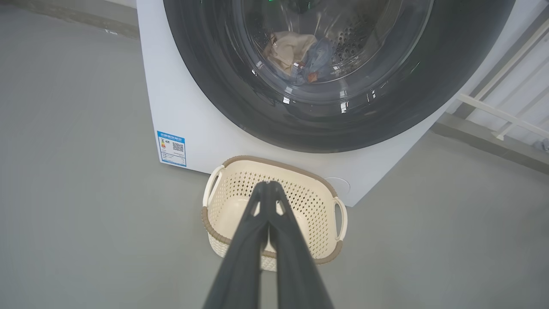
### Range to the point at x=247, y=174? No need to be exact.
52 cm

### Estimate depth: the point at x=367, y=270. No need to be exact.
49 cm

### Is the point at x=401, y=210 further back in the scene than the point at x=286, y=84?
yes

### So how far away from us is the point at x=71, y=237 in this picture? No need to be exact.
39 cm

